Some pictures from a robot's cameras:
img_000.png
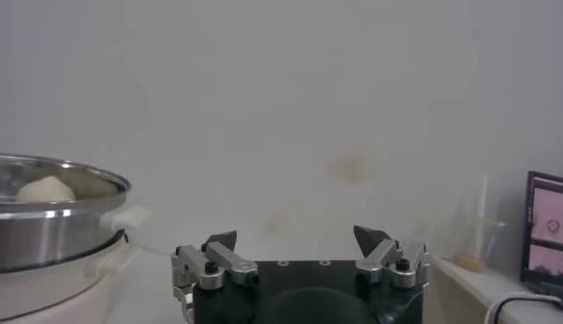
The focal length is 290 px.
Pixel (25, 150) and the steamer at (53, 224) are 22.9 inches apart.
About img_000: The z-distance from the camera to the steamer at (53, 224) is 12.7 inches.
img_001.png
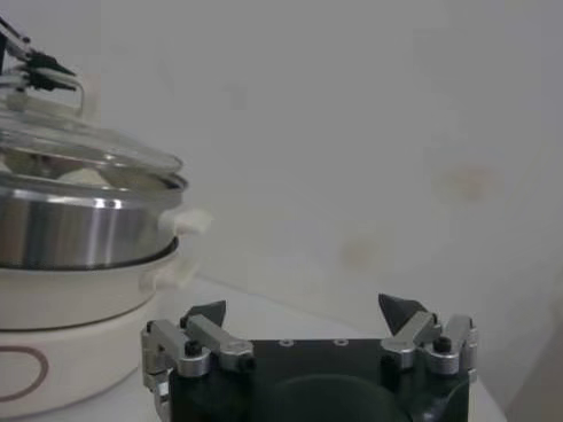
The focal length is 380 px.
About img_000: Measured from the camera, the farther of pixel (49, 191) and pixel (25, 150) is pixel (25, 150).
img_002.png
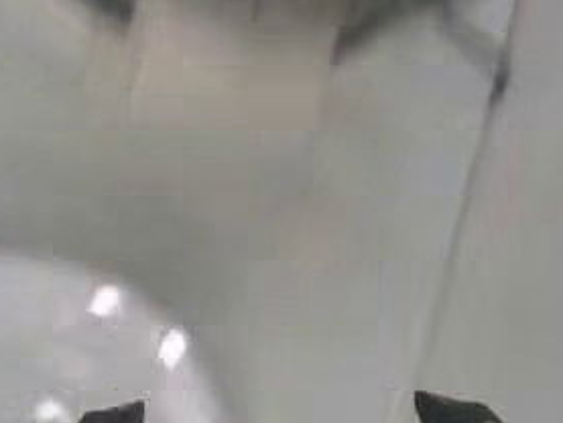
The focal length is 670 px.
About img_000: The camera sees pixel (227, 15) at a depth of 27.2 inches.
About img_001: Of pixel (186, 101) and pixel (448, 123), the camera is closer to pixel (448, 123).
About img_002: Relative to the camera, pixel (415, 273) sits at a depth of 21.8 inches.
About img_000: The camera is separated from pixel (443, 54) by 26.6 inches.
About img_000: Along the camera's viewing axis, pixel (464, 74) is 26.7 inches out.
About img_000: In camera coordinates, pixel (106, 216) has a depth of 14.9 inches.
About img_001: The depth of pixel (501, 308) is 26.5 inches.
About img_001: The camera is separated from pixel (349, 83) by 26.3 inches.
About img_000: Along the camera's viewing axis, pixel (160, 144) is 29.0 inches out.
